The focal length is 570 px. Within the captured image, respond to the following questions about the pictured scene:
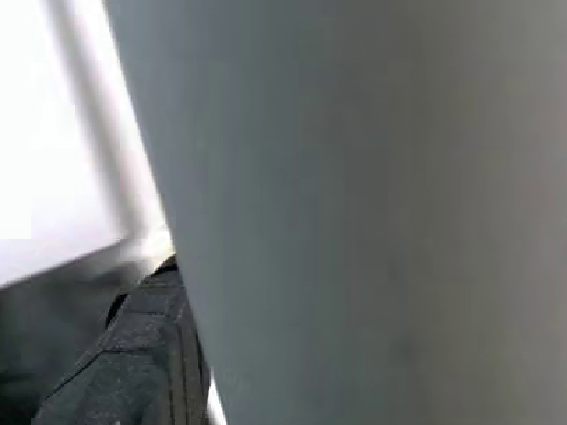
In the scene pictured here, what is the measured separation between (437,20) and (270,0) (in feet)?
0.038

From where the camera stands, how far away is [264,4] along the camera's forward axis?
4.0 centimetres

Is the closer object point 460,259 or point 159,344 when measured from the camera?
point 460,259

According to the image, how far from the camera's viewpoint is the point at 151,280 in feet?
0.283

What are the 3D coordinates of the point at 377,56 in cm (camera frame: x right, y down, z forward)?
(0.7, -1.1, 4.0)

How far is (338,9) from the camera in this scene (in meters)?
0.039

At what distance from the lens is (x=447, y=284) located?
46 mm

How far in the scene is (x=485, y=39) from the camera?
3.9 cm

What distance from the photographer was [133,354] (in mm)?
69

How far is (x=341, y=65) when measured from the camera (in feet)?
0.132

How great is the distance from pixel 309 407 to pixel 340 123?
28 millimetres

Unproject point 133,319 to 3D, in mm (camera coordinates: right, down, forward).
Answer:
(-20, 14, 75)

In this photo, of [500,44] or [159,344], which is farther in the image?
[159,344]

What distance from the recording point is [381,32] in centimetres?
3.9

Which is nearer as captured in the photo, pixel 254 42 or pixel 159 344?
pixel 254 42
